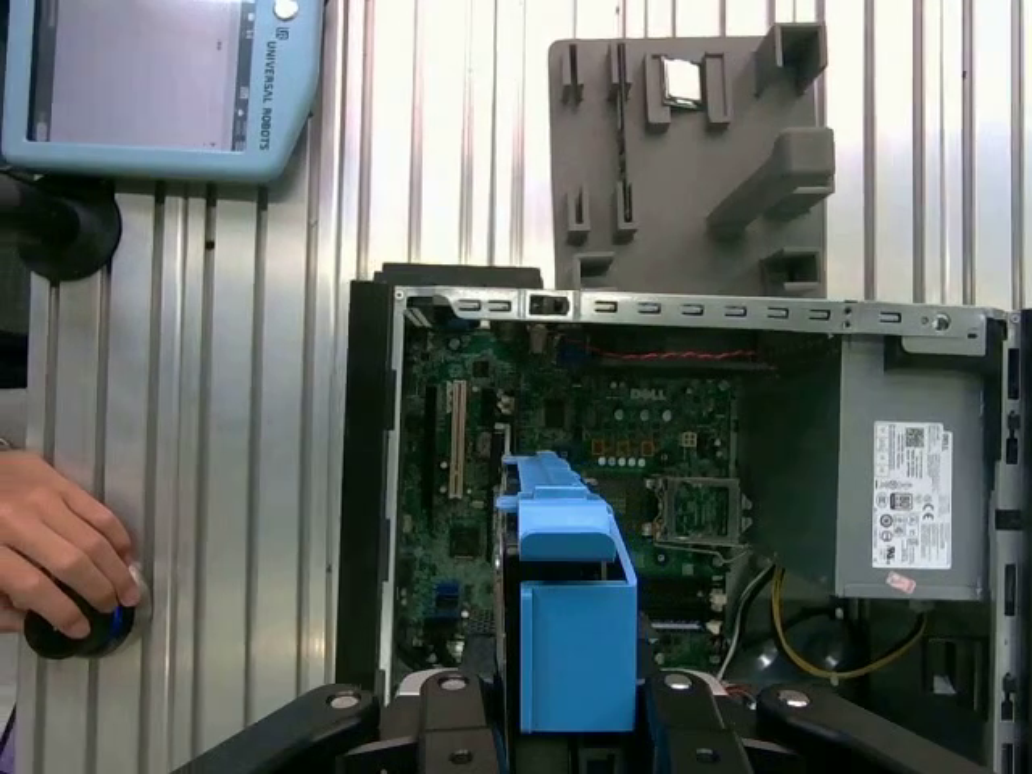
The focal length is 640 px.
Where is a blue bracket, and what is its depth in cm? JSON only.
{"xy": [578, 624], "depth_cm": 11.4}
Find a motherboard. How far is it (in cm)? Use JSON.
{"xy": [642, 423], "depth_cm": 47.7}
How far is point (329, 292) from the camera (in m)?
0.50
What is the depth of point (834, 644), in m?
0.48
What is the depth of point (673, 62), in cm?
48.6
